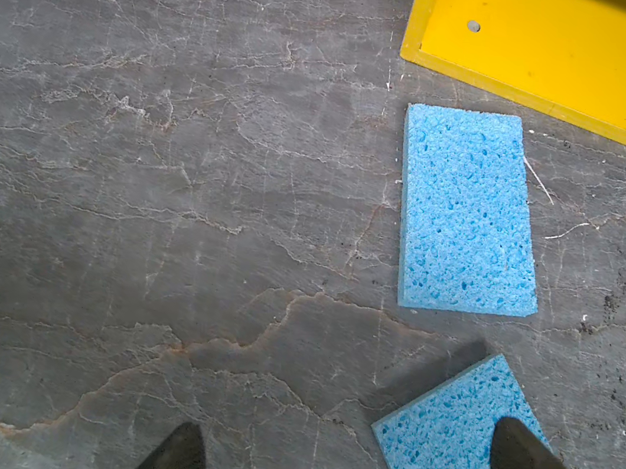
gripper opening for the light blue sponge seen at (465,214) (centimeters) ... 8
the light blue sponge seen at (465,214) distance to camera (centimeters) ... 23
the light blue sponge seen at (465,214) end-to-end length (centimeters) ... 12
